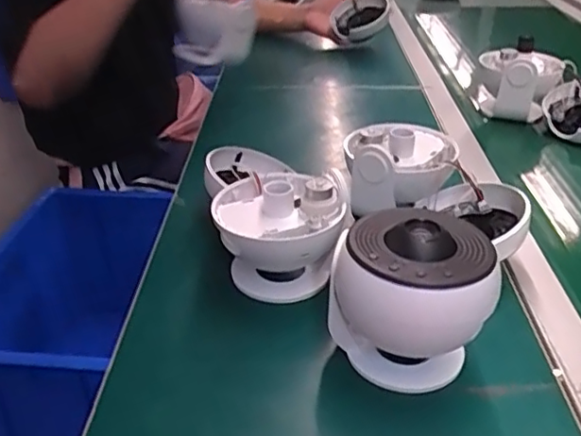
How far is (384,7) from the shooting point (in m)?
1.126

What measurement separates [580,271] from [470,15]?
1.226 meters

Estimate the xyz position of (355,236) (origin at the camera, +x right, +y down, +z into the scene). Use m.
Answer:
(0.048, 0.014, 0.441)

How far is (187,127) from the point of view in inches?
45.97

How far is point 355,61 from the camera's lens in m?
1.178

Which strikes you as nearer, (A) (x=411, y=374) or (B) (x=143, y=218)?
(A) (x=411, y=374)

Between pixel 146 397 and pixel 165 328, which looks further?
pixel 165 328

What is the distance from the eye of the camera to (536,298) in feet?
1.784

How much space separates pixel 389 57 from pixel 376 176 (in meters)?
0.693

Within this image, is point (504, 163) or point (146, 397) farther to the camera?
point (504, 163)

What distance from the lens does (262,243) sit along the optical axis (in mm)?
486

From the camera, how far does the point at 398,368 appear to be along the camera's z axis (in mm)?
467

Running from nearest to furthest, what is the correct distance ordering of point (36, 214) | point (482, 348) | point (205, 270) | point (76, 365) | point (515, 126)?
point (482, 348)
point (205, 270)
point (76, 365)
point (515, 126)
point (36, 214)

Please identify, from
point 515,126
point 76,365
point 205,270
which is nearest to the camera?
point 205,270

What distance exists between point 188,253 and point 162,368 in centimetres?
14.6

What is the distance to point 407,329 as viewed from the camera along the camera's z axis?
41.8 cm

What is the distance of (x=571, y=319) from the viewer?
0.519 meters

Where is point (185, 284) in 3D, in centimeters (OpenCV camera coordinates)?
(-9.9, 6.3, 56.5)

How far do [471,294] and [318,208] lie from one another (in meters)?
0.161

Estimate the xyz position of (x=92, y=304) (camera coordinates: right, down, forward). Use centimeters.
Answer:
(-37.6, 16.4, 112.5)

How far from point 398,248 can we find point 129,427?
0.233 m

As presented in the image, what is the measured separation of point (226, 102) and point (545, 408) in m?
0.675

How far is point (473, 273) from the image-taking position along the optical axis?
1.307ft
